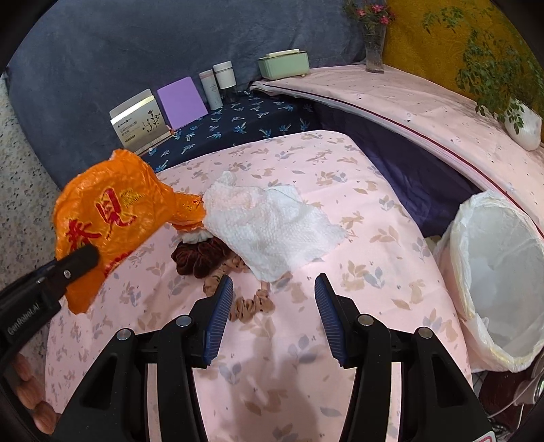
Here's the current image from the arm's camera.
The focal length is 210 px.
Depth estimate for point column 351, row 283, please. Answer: 194 mm.
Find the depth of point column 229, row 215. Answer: 200 mm.
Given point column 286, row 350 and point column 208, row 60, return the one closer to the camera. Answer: Point column 286, row 350.
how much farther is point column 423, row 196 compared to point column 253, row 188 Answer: 293 mm.
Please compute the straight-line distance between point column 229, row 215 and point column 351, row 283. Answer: 137 mm.
